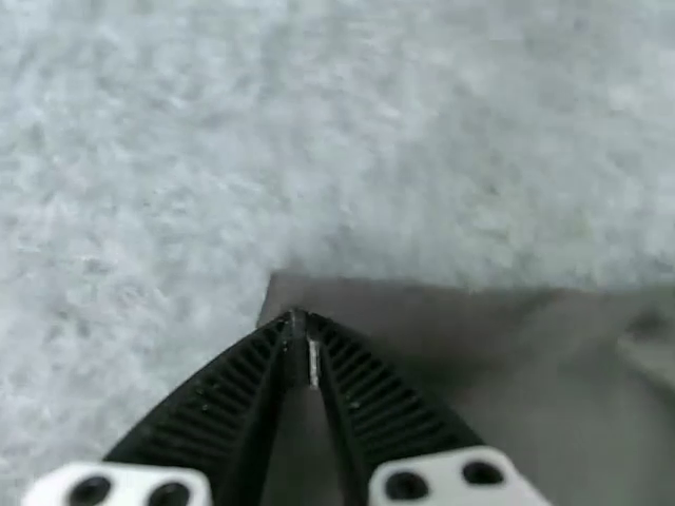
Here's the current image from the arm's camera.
**Question:** What depth would a depth sensor at the camera report for the olive shirt at pixel (506, 391)?
**Answer:** 143 millimetres.

**Question:** Distance from the point at (627, 103) to the olive shirt at pixel (506, 391)?
**Answer:** 89 millimetres.

**Question:** how far between the point at (45, 236) and the point at (463, 234)
**Answer:** 107 millimetres.

**Question:** Please report the distance between the lens and the point at (410, 20).
**Answer:** 119 millimetres.

**Question:** The point at (45, 236) and the point at (627, 103): which is further from the camera?
**Answer:** The point at (627, 103).

**Question:** If I drew a straight line from the point at (58, 372) to the point at (410, 20), how long would it be?
**Answer:** 124 millimetres.

**Question:** distance camera the point at (463, 234)
**Answer:** 135 millimetres.

